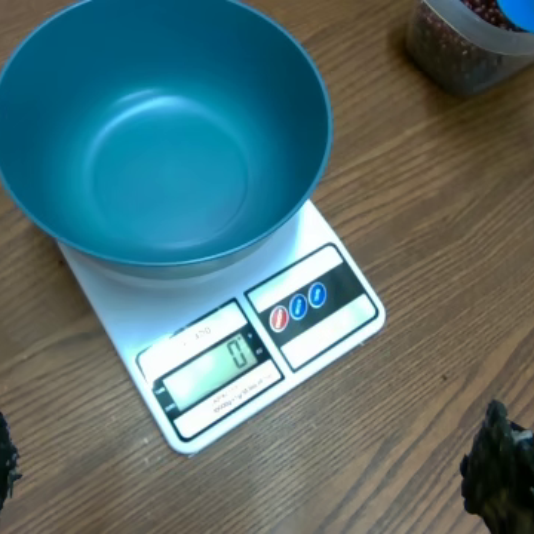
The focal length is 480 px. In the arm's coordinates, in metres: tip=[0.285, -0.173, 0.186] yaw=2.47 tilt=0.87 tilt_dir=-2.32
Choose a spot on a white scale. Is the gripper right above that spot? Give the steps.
White scale: pixel (226, 334)
Where the gripper would land: (215, 464)
Gap right in the picture ≈ 0.004 m
Gap up in the picture ≈ 0.069 m
Picture right, in the arm's axes = (cos(yaw), sin(yaw)) = (cos(2.47), sin(2.47)) = (-0.783, 0.622)
Picture up, in the arm's axes = (-sin(yaw), cos(yaw)) = (-0.622, -0.783)
Move = gap right × picture right + gap up × picture up = 0.004 × (-0.783, 0.622) + 0.069 × (-0.622, -0.783) = (-0.046, -0.052) m
Target = tip + move = (0.285, -0.173) + (-0.046, -0.052) = (0.239, -0.225) m
Length of the move = √((-0.046)² + (-0.052)²) = 0.069 m
Lined up (within 0.02 m)? 0.069 ≥ 0.02, so no
